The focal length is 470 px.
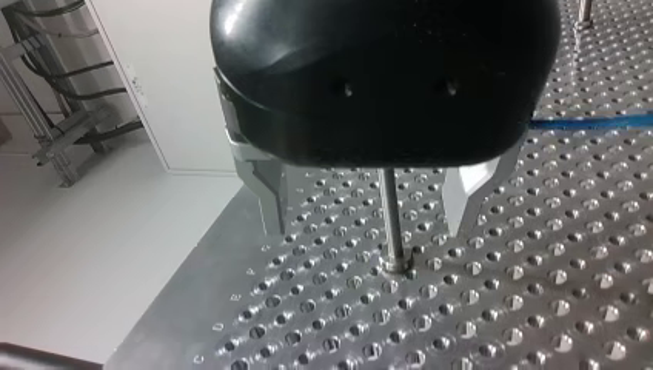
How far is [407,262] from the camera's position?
25.6cm

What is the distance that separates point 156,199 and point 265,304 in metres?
1.555

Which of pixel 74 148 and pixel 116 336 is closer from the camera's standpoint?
pixel 116 336

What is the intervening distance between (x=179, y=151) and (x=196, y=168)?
0.088 meters

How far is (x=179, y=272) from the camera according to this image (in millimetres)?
287

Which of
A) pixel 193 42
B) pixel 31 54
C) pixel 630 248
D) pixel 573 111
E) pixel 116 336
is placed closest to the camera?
pixel 630 248

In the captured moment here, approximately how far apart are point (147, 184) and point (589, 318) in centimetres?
177.6

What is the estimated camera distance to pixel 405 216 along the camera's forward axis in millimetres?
296

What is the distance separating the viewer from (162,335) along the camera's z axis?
0.815 feet

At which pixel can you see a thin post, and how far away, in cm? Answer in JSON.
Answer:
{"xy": [391, 224], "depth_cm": 24.4}

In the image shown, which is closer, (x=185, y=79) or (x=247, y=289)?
(x=247, y=289)

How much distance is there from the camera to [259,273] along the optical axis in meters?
0.274

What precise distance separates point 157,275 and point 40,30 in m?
1.074

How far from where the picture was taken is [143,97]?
1587mm

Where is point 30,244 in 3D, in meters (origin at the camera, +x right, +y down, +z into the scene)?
(-1.029, 0.167, 1.608)

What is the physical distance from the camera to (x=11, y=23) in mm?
1663

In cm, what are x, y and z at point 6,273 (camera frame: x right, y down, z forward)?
(-103.7, 25.0, 150.3)

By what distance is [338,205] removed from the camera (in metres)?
0.313
